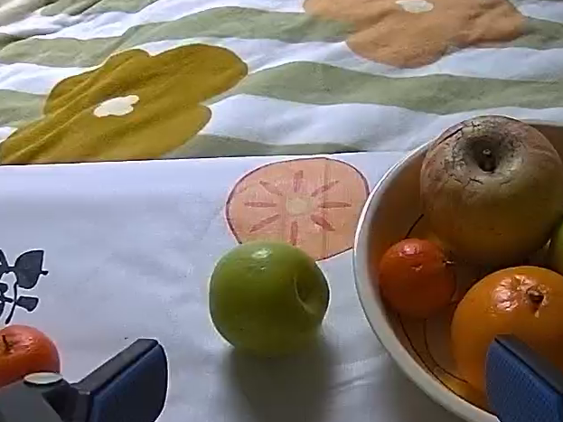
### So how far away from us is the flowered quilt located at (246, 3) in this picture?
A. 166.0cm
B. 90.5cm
B. 90.5cm

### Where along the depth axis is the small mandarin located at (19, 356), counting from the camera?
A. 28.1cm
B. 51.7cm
A. 28.1cm

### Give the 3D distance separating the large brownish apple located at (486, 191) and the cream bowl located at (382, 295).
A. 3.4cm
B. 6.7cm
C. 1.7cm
B. 6.7cm

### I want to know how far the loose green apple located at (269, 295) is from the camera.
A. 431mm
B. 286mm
B. 286mm

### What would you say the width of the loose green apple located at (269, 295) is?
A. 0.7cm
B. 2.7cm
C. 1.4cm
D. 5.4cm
D. 5.4cm

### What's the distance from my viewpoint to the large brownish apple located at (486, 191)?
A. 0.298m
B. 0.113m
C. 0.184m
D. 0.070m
A. 0.298m

